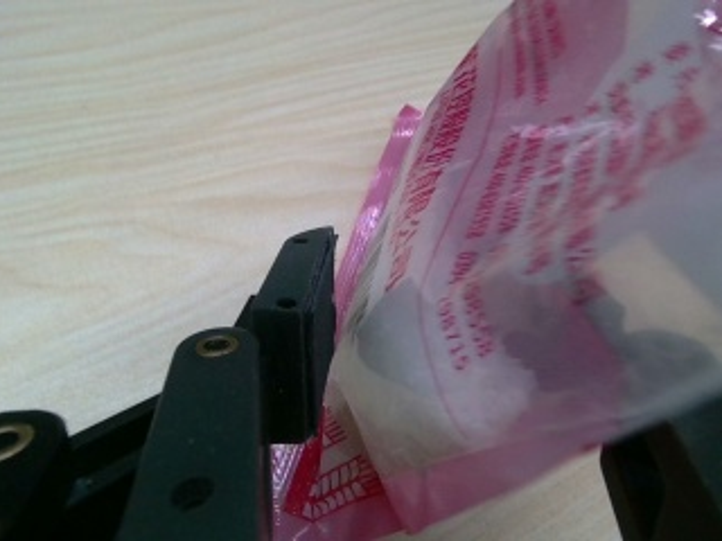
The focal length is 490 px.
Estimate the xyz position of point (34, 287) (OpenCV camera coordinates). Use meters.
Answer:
(-0.089, 0.005, 0.138)

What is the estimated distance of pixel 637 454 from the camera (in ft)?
0.199

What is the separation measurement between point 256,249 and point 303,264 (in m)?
0.069

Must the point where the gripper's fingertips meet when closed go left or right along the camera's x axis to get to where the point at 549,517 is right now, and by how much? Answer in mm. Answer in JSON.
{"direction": "right", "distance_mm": 32}

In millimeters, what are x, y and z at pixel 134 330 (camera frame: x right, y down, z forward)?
(-61, 16, 134)

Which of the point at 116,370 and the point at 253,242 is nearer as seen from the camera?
the point at 116,370

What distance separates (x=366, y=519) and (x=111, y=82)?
18.4 cm

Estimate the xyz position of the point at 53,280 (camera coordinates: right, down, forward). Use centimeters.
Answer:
(-8.5, 0.3, 13.9)

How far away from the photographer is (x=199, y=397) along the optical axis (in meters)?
0.063

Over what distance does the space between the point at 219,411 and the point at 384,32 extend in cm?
23.5

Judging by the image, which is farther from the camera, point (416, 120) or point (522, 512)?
point (416, 120)

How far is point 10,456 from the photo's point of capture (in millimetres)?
57

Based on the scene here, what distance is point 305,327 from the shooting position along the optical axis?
0.079m

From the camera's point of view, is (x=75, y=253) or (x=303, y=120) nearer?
(x=75, y=253)

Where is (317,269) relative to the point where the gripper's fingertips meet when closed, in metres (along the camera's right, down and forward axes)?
(-0.023, -0.002, -0.021)

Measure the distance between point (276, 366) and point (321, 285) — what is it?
1.7 cm

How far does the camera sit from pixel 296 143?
0.188 meters

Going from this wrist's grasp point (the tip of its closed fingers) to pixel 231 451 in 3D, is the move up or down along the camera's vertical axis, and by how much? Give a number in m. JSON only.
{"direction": "down", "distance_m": 0.018}

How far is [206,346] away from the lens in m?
0.073

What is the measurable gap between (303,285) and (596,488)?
10.0cm

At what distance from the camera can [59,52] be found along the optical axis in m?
0.200

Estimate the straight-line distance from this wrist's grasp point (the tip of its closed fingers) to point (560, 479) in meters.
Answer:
0.067

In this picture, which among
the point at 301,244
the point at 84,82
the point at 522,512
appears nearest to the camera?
the point at 301,244

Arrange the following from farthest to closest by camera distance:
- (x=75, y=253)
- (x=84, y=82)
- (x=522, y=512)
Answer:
(x=84, y=82) → (x=75, y=253) → (x=522, y=512)

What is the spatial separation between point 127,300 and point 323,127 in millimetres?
100

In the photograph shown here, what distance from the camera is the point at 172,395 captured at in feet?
0.206

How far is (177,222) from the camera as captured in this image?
0.517 feet
